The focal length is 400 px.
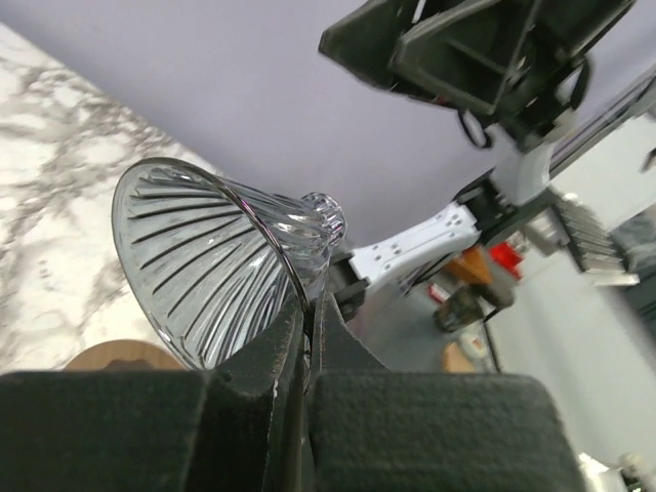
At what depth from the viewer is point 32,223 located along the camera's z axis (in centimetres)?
47.3

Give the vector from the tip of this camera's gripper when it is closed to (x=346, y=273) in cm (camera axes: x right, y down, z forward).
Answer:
(2.8, 1.1, 40.3)

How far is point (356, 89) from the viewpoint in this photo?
2.332ft

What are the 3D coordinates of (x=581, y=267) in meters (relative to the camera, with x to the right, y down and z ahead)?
(0.394, 0.025, 0.627)

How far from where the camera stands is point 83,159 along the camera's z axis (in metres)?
0.583

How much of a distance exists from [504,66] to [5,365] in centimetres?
48.0

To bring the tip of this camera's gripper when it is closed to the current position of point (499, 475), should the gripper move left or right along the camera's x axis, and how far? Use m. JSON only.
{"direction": "right", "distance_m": 0.019}

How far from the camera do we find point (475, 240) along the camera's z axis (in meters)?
0.572

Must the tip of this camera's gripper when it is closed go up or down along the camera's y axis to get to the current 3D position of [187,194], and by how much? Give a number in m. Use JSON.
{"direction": "up", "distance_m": 0.042}

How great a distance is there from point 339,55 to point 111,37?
0.642m

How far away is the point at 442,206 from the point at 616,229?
235.7 cm

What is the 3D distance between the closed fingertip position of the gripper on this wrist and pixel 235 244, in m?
0.059

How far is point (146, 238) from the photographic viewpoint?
179 millimetres

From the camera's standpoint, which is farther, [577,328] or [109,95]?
[577,328]

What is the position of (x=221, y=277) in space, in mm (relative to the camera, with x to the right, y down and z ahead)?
(-52, 13, 192)

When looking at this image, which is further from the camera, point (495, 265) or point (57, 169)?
point (495, 265)

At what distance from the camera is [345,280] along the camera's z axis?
1.795ft

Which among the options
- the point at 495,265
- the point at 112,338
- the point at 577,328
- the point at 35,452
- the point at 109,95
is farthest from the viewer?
the point at 577,328

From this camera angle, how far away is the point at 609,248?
833mm

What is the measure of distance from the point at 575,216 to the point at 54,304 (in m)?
0.804

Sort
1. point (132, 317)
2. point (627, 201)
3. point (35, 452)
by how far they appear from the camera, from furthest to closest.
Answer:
1. point (627, 201)
2. point (132, 317)
3. point (35, 452)

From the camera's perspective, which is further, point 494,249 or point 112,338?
point 494,249

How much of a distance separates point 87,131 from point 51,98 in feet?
0.240

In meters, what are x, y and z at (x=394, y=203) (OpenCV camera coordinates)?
(0.133, -0.101, 0.852)

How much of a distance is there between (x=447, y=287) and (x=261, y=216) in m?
1.006

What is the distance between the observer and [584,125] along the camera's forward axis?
697mm

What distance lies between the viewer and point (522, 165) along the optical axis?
46.8 centimetres
